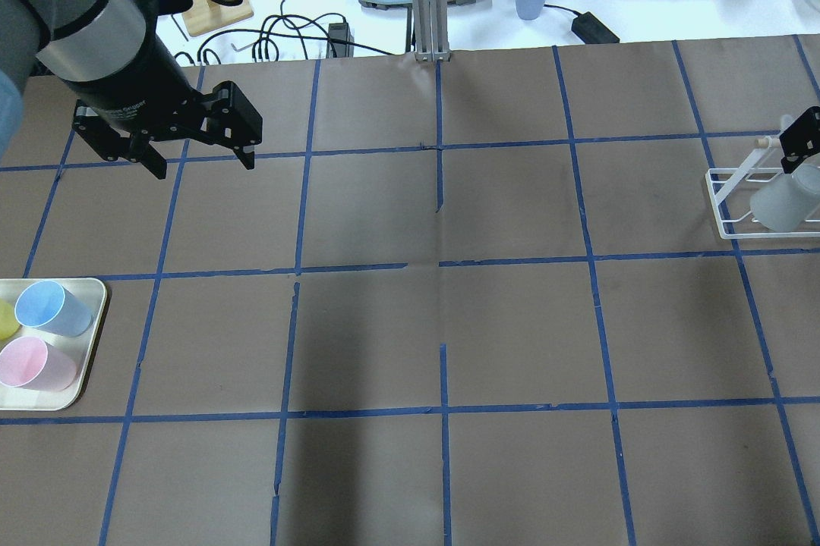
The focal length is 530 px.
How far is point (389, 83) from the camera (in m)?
1.050
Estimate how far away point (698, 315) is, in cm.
82.7
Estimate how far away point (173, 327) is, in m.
0.865
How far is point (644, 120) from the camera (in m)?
0.982
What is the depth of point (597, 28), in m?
1.157
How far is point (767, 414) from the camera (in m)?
0.763
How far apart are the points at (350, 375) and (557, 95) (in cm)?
64.9
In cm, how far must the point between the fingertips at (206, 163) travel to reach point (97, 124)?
10.3
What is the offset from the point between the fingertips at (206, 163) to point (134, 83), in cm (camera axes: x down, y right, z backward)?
-2.4, 1.6, 16.1
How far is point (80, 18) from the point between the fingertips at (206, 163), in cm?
21.8
